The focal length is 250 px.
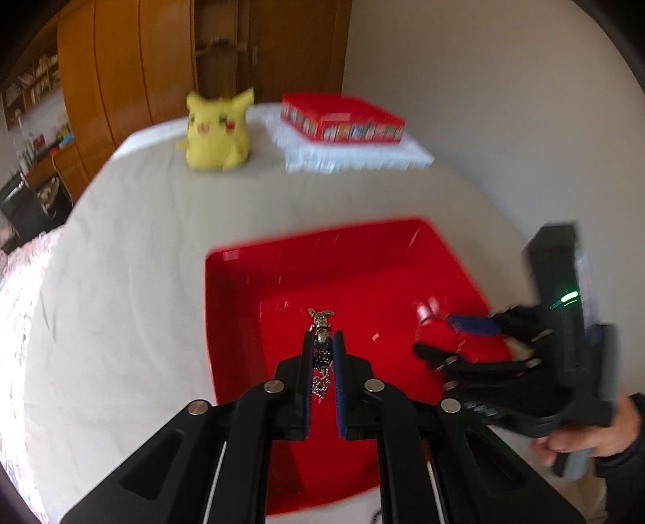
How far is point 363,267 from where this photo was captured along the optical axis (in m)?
0.296

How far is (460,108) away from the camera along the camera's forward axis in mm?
888

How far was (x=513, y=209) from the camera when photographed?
0.815 metres

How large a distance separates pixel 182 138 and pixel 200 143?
0.990 ft

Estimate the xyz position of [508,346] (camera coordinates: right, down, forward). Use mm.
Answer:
(175, 67, 175)

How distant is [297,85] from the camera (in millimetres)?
1855

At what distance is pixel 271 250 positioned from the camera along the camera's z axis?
237 millimetres

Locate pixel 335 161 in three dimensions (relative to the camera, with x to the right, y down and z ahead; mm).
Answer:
(25, -215, 436)

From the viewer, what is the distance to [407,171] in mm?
475

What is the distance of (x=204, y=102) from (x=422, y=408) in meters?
0.491

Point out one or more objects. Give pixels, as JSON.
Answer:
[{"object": "silver chain", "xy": [321, 323]}]

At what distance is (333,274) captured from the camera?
285mm

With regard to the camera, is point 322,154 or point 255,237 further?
point 322,154

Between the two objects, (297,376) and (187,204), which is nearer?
(297,376)

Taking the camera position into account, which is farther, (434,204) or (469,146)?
(469,146)

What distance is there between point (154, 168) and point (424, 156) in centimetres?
62.8

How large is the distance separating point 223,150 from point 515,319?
470mm

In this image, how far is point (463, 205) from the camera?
0.422 m
